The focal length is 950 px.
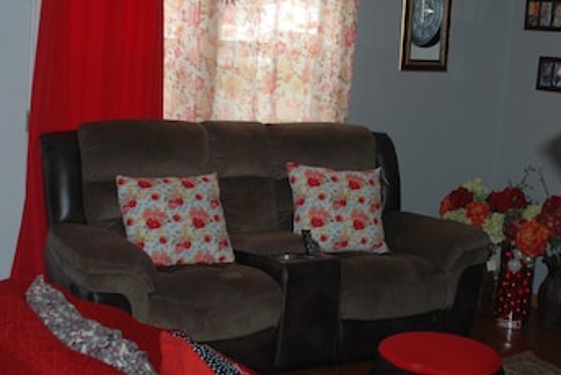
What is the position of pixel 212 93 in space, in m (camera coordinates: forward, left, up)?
(5.08, 0.36, 0.50)

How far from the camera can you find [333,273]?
4.22 m

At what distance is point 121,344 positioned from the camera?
86.3 inches

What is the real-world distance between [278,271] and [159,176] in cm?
73

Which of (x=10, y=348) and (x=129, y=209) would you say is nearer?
(x=10, y=348)

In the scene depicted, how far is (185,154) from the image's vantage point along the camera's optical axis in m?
4.48

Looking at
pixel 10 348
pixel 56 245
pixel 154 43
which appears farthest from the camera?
pixel 154 43

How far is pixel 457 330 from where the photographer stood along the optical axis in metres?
4.66

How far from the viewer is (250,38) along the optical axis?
5.17m

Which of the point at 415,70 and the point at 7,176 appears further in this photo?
the point at 415,70

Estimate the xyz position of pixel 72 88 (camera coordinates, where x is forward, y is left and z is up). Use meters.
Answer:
(4.67, 1.03, 0.49)

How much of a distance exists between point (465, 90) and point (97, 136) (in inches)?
103

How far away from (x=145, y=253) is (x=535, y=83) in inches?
118

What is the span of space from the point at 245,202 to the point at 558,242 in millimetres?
1776

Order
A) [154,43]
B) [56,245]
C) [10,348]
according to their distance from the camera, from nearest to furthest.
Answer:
[10,348], [56,245], [154,43]

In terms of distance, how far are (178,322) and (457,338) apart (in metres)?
1.10

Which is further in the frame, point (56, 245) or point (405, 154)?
point (405, 154)

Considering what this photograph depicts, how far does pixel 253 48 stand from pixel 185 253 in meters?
1.45

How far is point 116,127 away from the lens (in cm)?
437

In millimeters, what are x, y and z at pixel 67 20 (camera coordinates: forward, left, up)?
(4600, 1038, 816)

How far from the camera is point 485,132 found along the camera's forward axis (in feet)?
20.0

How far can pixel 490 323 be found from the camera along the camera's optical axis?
529 centimetres

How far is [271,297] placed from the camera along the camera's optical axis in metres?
4.07
